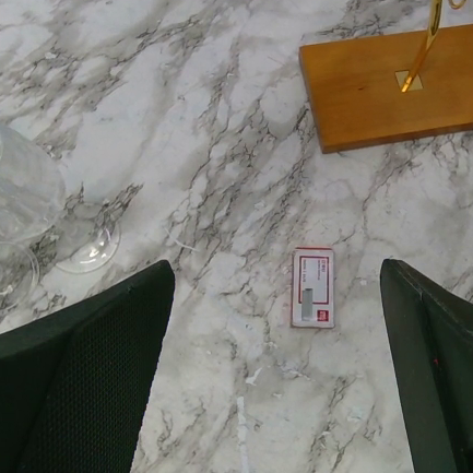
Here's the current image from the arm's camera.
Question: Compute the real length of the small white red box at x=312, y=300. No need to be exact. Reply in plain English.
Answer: around 3 inches

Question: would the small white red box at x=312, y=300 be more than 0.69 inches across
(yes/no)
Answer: Yes.

